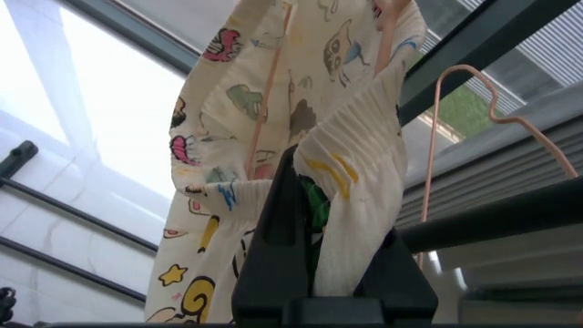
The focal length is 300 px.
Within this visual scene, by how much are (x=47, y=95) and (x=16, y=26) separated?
234 millimetres

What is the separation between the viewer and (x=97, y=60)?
934mm

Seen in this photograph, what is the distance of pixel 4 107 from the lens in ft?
2.681

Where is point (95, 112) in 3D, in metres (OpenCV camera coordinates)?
(-0.606, -0.159, 0.898)

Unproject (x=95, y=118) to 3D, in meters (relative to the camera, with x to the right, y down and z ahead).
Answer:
(-0.604, -0.139, 0.894)

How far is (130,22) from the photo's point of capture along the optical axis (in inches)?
38.06

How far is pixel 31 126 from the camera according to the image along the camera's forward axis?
0.830 metres

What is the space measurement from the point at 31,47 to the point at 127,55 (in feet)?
0.849

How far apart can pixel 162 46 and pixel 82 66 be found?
0.827 feet

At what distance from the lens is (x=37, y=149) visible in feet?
2.724

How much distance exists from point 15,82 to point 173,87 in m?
0.432

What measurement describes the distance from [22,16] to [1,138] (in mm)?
392

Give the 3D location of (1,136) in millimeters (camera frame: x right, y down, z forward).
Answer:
(-805, -77, 801)

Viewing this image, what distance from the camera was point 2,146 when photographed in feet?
2.618

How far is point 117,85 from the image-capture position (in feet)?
3.080

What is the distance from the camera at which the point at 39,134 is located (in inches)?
32.77

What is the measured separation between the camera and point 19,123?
821 millimetres
